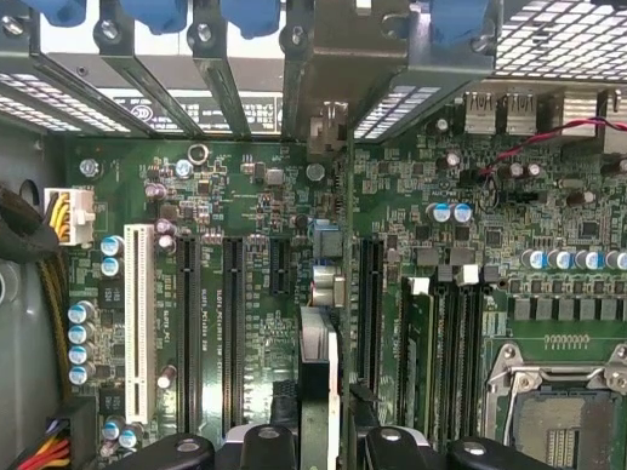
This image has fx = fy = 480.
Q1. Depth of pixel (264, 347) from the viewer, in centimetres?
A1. 21.6 centimetres

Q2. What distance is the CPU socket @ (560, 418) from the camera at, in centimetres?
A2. 22.6 centimetres

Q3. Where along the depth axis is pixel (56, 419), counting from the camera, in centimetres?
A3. 19.0 centimetres

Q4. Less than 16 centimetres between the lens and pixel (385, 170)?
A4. nope

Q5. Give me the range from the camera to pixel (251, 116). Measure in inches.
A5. 6.9 inches

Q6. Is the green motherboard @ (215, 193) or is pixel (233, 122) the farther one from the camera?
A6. the green motherboard @ (215, 193)

